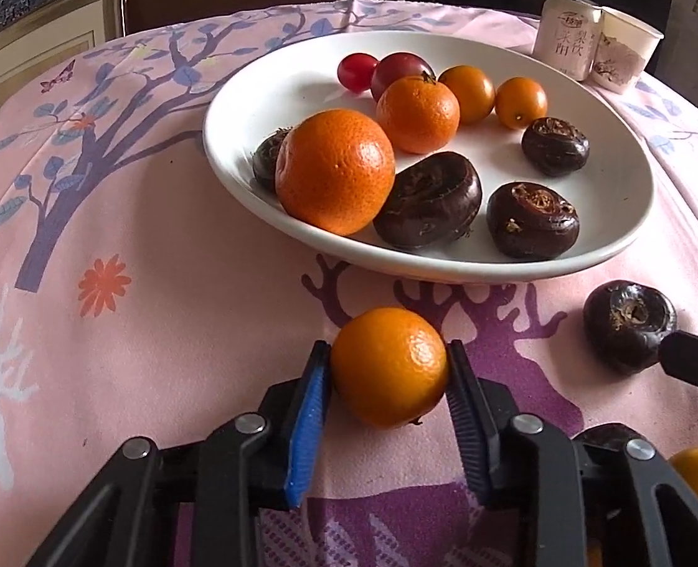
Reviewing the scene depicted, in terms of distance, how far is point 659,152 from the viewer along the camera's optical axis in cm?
22.6

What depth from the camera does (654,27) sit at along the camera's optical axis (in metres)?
0.815

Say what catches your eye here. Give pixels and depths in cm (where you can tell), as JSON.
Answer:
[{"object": "white plate", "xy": [281, 98], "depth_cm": 22.7}, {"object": "dark water chestnut", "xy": [627, 325]}, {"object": "loose orange", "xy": [389, 365], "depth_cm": 10.2}]

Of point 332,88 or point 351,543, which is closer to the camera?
point 351,543

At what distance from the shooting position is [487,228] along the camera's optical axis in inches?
6.32

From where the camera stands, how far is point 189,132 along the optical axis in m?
0.224

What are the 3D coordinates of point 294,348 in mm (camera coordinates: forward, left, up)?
(139, 20, -24)

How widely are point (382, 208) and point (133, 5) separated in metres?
1.115

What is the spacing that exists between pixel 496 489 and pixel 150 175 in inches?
8.81

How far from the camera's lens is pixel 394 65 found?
0.654ft

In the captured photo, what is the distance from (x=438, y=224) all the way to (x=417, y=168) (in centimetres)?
2.9

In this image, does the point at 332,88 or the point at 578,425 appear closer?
the point at 578,425

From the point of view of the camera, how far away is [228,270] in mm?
160

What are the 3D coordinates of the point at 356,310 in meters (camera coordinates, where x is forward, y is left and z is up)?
(0.149, -0.003, -0.010)

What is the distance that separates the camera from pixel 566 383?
0.420 feet

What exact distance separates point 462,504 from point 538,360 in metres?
0.063

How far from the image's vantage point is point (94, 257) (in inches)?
6.46
